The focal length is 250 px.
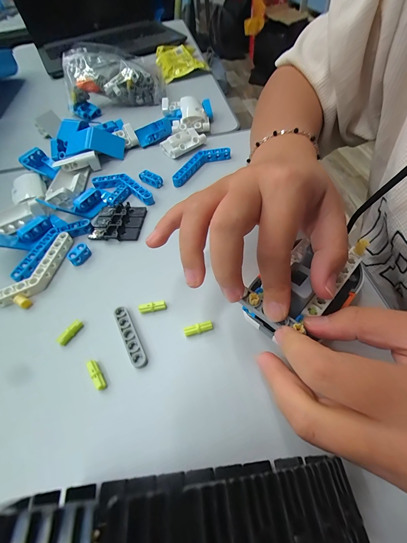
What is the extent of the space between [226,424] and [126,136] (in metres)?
0.337

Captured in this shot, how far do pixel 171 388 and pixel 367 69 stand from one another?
12.66 inches

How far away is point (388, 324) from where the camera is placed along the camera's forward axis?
125mm

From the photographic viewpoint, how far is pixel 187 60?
1.538ft

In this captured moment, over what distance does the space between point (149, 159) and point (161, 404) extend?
28.1 centimetres

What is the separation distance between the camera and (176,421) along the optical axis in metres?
0.149

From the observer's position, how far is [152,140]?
0.330 m

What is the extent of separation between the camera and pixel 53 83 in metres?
0.514

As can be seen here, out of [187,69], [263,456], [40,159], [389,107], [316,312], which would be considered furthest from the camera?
[187,69]

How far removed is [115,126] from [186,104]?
103mm

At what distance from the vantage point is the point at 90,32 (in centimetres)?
63.0

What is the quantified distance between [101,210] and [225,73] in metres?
2.119

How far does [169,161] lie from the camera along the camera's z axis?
31.2cm

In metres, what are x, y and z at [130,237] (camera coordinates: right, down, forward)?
(-0.069, -0.032, 0.238)

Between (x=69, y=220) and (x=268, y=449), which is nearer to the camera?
(x=268, y=449)

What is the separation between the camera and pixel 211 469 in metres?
0.132

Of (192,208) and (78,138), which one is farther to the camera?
(78,138)

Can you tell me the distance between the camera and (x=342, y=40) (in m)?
0.220

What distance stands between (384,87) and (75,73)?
1.312 ft

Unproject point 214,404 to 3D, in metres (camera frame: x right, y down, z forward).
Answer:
(0.007, 0.081, 0.153)

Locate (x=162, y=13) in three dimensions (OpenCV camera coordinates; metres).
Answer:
(-0.158, -1.006, 0.980)

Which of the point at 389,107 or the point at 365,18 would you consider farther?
the point at 389,107

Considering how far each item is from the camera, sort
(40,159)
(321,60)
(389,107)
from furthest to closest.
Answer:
1. (40,159)
2. (321,60)
3. (389,107)
